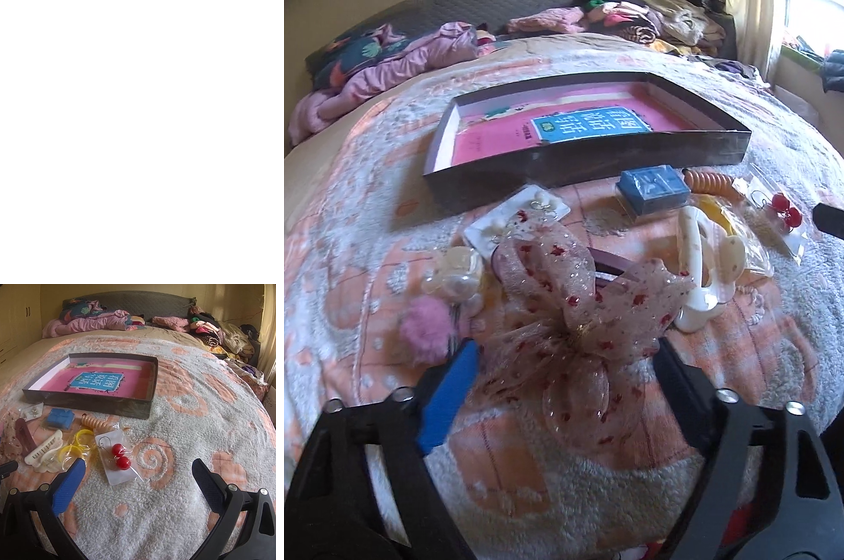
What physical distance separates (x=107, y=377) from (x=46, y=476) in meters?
0.255

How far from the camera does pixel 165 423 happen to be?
21.0cm

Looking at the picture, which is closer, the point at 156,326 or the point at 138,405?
the point at 138,405

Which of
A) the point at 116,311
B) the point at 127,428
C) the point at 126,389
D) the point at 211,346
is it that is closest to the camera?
the point at 127,428

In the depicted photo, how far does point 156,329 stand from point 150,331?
0.249 metres

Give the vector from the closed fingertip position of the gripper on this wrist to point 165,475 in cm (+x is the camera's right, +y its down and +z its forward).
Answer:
(3.4, 3.2, 2.9)

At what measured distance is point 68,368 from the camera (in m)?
0.350

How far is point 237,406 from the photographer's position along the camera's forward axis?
0.889ft

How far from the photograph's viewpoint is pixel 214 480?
0.230 feet

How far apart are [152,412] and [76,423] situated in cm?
13.4

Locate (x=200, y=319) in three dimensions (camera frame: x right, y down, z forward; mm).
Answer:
(776, -1283, 1107)

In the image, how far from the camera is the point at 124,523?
0.115 metres

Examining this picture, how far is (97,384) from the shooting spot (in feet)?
0.920

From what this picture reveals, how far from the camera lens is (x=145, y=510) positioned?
0.418ft

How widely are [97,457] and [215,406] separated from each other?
10.51 inches

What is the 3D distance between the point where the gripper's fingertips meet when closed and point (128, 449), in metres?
0.046

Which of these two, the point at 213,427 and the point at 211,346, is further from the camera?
the point at 211,346

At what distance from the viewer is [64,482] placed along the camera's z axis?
0.233ft

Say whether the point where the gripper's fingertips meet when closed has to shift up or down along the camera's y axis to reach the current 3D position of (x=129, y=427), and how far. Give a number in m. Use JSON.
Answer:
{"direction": "up", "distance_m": 0.030}

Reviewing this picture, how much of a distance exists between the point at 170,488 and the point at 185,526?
56 millimetres

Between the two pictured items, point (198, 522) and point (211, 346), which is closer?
point (198, 522)

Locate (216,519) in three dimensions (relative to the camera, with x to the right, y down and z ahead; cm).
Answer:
(10.3, 13.0, 11.2)

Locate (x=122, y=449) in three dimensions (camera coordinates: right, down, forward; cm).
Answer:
(-1.9, 3.3, 15.4)

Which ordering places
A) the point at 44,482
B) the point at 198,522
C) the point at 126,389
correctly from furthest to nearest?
the point at 126,389 > the point at 44,482 > the point at 198,522

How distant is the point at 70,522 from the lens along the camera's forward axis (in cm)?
10.6

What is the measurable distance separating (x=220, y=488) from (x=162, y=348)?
2.128ft

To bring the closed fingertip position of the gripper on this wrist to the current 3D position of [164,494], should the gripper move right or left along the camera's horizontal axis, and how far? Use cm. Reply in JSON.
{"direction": "right", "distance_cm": 3.0}
